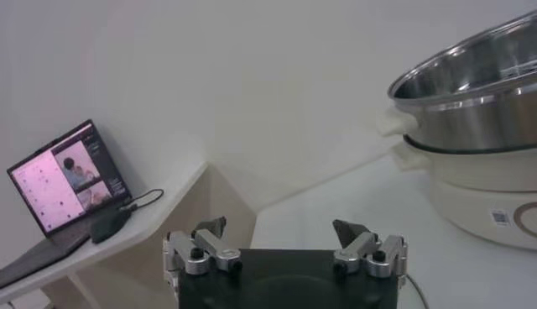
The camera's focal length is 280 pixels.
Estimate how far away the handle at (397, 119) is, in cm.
40.2
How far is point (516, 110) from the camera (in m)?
0.26
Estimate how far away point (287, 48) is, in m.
0.67
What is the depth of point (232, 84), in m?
0.71
